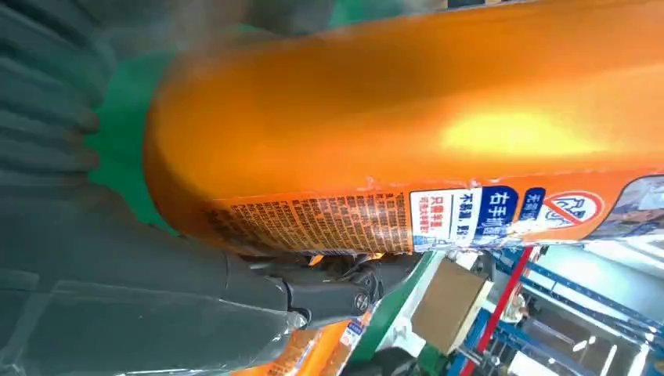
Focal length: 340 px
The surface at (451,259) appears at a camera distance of 874 millimeters.
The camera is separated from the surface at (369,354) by 662 millimeters.
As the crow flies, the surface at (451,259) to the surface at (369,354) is 347 millimeters.
